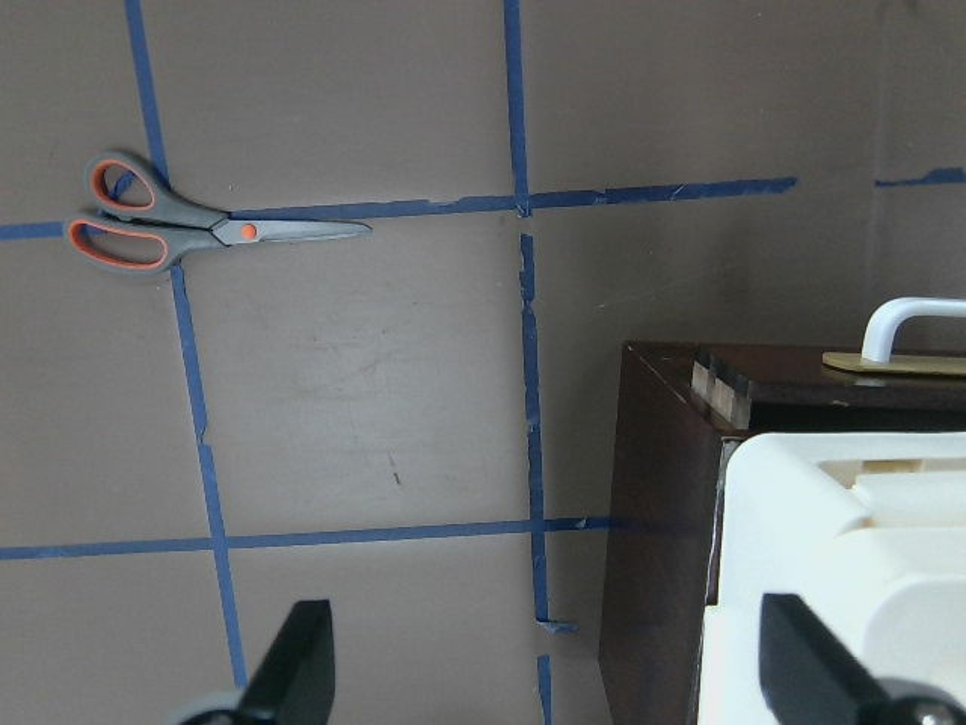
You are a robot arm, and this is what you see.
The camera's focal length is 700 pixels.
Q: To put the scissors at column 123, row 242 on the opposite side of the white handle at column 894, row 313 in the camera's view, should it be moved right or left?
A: right
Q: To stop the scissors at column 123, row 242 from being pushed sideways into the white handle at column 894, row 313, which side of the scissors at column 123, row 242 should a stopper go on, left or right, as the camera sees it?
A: right
